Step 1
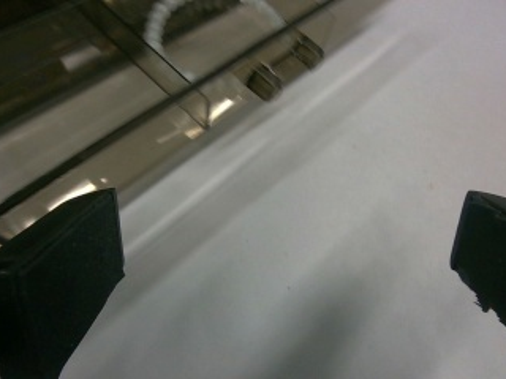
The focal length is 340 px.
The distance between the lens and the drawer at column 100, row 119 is 6.6 inches.
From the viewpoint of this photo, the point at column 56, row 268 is 2.5 inches away.
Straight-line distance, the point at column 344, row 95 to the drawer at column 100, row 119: 4.9 inches.
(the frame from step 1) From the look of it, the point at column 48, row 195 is 3.1 inches from the camera.
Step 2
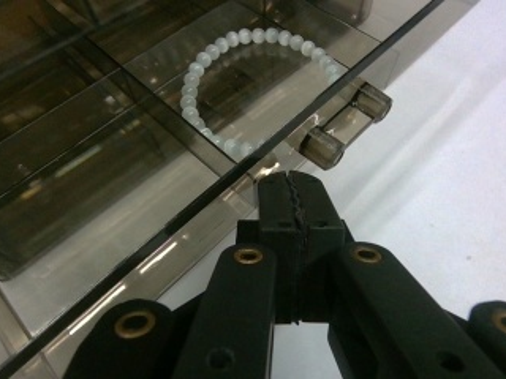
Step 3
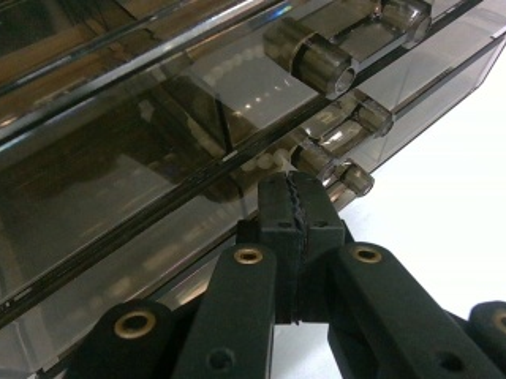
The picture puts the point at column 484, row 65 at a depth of 6.5 inches.
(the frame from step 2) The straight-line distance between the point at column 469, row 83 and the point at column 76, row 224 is 8.1 inches.
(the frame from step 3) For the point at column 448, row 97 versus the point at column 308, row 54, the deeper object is the point at column 448, row 97.
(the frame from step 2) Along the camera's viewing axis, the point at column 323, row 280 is 2.9 inches out.
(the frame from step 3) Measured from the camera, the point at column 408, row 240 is 5.6 inches away.
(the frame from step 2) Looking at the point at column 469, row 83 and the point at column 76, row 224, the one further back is the point at column 469, row 83.
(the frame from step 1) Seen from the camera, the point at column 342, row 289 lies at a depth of 5.1 inches.
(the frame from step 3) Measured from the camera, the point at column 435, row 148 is 6.5 inches away.
